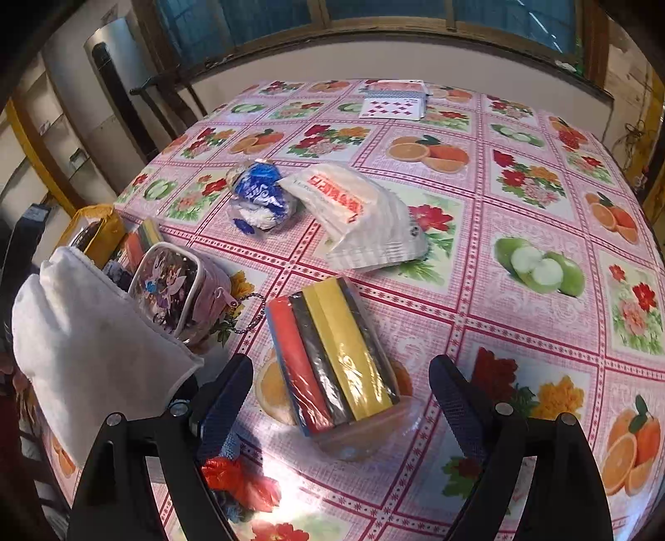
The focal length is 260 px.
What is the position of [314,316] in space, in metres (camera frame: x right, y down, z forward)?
(-0.014, 0.016, 0.142)

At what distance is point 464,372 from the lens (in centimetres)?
12.9

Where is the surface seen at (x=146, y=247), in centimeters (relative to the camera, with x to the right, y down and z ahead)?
(-20.4, -4.2, 21.3)

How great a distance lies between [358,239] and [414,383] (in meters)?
0.088

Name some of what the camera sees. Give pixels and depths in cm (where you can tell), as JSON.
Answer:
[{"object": "white cloth", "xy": [92, 333]}, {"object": "crumpled blue pack", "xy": [262, 196], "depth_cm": 19.4}]

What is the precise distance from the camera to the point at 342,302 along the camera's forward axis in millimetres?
143

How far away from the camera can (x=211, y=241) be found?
21.9 centimetres

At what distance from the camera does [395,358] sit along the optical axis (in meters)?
0.142

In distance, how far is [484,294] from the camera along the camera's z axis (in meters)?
0.151

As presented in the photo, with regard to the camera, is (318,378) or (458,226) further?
(458,226)

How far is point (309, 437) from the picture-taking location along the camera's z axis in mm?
125

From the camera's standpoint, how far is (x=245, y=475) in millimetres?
115

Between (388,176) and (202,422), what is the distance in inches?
9.29

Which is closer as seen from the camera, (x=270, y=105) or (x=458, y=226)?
(x=458, y=226)

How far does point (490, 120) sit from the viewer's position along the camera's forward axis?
11.00 inches

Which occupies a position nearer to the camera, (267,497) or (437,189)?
(267,497)

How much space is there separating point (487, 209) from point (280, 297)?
7.24 inches

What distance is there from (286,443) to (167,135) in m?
2.148
